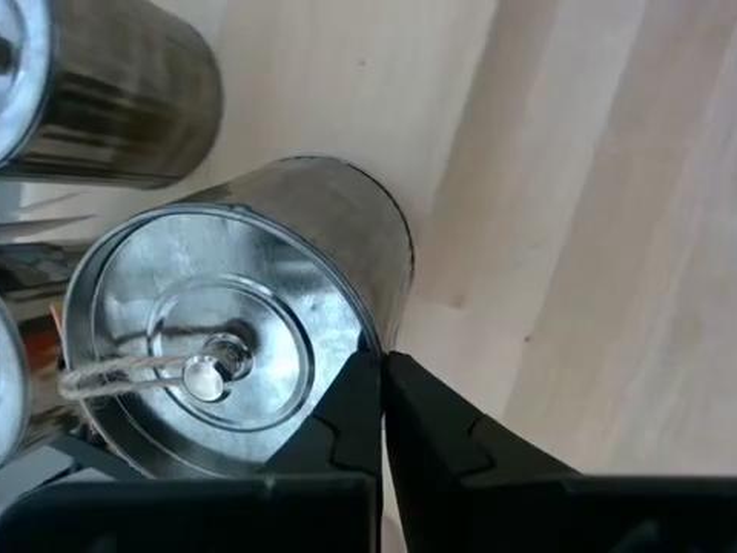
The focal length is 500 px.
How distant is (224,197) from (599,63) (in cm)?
28.4

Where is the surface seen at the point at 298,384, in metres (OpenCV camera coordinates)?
(-0.016, 0.025, 0.112)

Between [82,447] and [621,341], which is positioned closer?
[82,447]

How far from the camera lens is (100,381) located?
0.384 feet

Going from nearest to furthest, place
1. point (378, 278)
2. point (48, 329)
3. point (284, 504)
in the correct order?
point (284, 504)
point (378, 278)
point (48, 329)

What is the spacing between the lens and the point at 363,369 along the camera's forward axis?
0.10 m

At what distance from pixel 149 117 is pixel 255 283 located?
0.10 metres

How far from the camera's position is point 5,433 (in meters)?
0.15

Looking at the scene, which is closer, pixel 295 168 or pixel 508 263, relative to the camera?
pixel 295 168

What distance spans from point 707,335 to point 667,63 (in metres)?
0.16

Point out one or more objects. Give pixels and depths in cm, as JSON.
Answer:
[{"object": "silvery metal holder", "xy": [237, 314], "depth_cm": 11.1}]

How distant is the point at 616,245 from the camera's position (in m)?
0.32

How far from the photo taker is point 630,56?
1.000 ft

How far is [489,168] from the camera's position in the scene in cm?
32.9

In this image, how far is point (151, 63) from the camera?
0.16m

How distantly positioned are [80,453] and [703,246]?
353 mm

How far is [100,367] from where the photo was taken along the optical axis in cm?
11.3

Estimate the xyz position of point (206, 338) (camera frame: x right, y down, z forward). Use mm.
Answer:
(-38, 14, 113)
